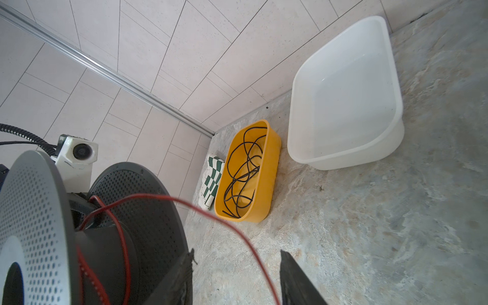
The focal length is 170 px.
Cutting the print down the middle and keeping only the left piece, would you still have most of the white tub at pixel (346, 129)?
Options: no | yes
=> no
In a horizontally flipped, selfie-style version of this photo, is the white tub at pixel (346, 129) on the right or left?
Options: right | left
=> left
